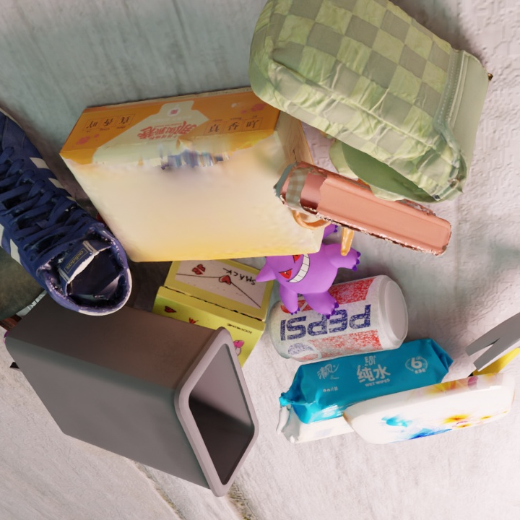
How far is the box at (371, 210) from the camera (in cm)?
55.3
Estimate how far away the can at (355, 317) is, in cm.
71.4
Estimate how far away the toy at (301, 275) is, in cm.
66.7
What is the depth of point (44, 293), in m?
0.748
